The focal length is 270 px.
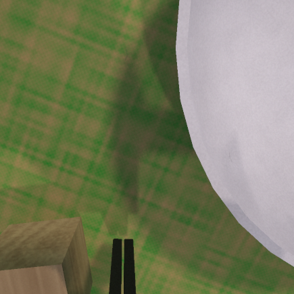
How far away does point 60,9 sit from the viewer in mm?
110

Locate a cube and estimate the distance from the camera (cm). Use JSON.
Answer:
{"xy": [33, 265], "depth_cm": 9.5}

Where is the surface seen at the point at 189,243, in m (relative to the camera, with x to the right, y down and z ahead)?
(0.021, 0.048, 0.136)

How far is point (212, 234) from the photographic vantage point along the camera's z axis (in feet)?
0.445

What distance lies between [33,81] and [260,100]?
0.326 ft

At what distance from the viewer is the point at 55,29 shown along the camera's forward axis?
0.111 meters

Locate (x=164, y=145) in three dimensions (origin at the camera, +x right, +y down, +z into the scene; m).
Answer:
(0.008, -0.001, 0.125)

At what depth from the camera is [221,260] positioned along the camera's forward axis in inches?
5.47

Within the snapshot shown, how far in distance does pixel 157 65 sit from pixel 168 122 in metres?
0.026

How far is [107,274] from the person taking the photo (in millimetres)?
138

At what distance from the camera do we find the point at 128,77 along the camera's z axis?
0.117m

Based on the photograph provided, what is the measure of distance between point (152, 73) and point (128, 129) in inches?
1.07

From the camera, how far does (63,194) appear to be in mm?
127

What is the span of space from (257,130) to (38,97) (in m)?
0.097

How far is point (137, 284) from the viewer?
140 millimetres
